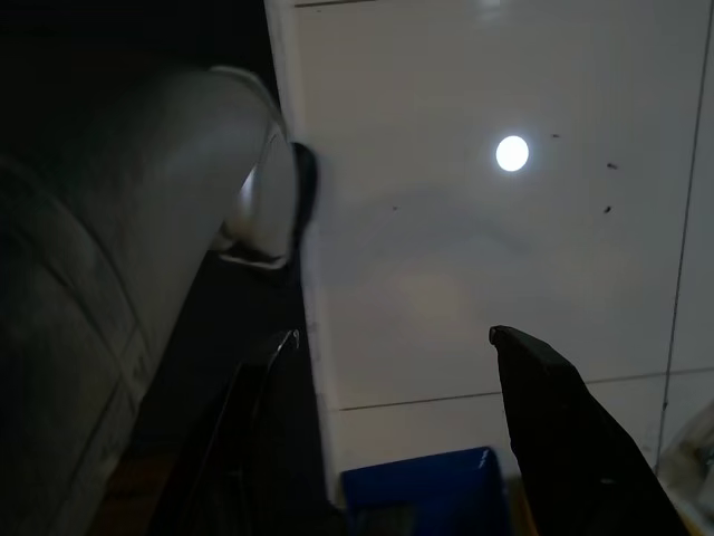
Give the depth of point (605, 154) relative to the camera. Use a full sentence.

From the viewpoint of this photo, point (605, 154) is 0.610 m away.

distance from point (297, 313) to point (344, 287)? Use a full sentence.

A straight line from point (297, 313) to point (344, 287) would be 0.081 m long.

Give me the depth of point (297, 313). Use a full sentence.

From the viewpoint of this photo, point (297, 313) is 0.666 m away.

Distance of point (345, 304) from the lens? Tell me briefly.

The range from the camera to point (345, 304) is 0.660 m.

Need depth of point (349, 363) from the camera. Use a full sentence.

The distance between the camera and point (349, 363) comes out to 0.687 m.

